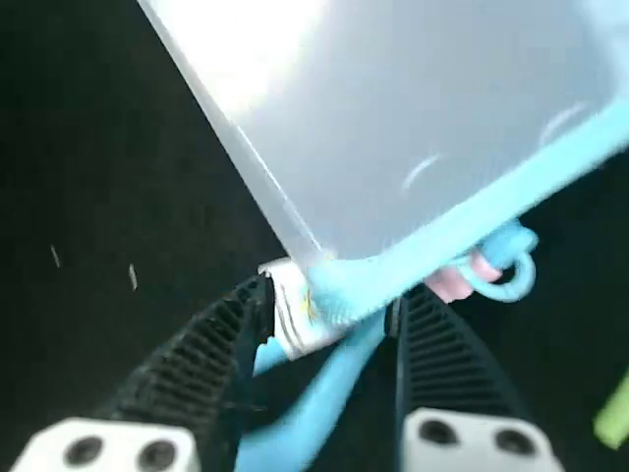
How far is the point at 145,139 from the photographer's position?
158mm

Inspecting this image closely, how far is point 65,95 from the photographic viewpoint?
15.7 cm

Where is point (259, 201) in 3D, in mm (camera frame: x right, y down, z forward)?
(-18, -11, 162)

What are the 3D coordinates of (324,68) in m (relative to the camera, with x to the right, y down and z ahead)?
(0.005, -0.058, 0.159)

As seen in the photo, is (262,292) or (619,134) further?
(619,134)

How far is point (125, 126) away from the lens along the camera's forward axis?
0.157m

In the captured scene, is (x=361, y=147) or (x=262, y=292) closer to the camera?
(x=262, y=292)

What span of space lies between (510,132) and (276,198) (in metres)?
0.088

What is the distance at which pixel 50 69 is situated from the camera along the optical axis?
0.513 feet

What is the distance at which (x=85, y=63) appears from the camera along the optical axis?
156mm

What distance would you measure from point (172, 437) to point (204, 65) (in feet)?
0.410

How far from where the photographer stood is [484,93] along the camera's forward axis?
0.160 meters

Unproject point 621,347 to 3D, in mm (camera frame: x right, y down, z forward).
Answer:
(117, 43, 167)

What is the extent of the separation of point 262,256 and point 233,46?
0.075 meters

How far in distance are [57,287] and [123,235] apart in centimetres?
3.1

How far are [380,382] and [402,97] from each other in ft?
0.344

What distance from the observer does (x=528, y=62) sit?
0.521 feet

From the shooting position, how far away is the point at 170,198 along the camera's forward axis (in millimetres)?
160

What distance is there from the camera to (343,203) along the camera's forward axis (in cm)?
16.2

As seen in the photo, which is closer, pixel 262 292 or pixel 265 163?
pixel 262 292

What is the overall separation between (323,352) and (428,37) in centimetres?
12.0
